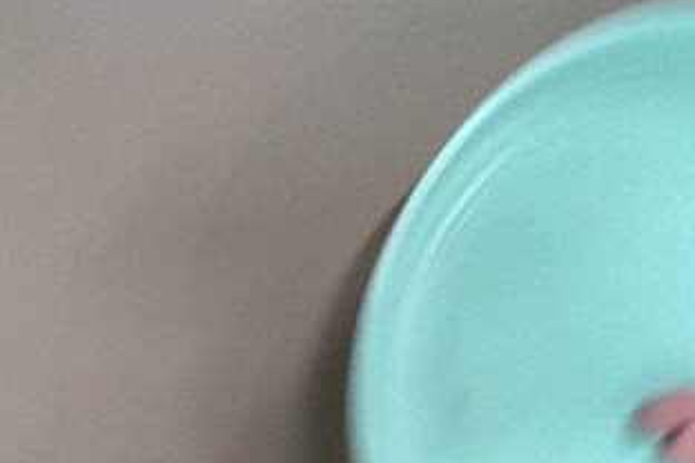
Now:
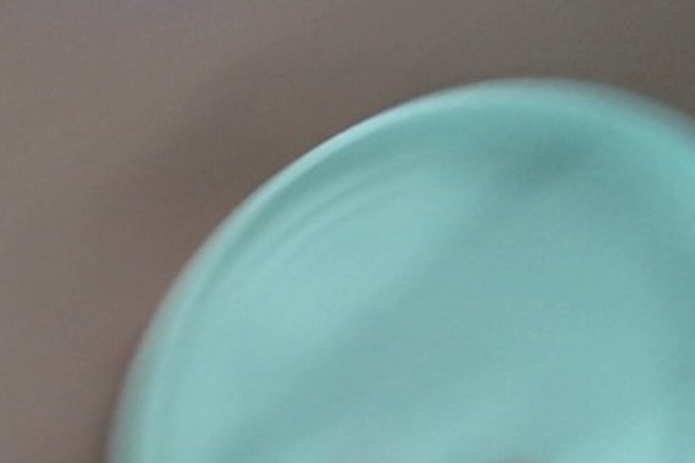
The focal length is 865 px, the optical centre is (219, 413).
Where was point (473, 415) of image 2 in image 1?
[654, 331]
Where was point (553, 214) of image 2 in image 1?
out of view
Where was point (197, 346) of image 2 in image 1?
[398, 285]
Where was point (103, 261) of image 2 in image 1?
[295, 218]
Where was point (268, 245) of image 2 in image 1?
[456, 183]
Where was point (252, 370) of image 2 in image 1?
[445, 307]
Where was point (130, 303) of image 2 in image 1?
[323, 256]
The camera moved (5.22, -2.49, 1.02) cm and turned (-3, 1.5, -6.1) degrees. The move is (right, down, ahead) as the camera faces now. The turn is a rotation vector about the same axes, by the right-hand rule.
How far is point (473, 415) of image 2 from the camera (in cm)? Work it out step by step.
In image 1: (654, 331)
Lens distortion: small
Corrected for the turn = (654, 331) rotated by (3, -1.5, 6.1) degrees = (637, 332)
Shift in x = 637 − 473 = 164 px
Pixels from centre = 637 − 219 = 418 px
Depth = (focal length × move right − pixels from centre × move ahead) / shift = (865 × 5.22 − 418 × 1.02) / 164 = (4515.3 − 426.36) / 164 = 4088.94 / 164 = 24.9 cm
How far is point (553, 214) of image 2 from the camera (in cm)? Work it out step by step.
In image 1: out of view, so can't triangulate
Depth ≈ 23.5 cm
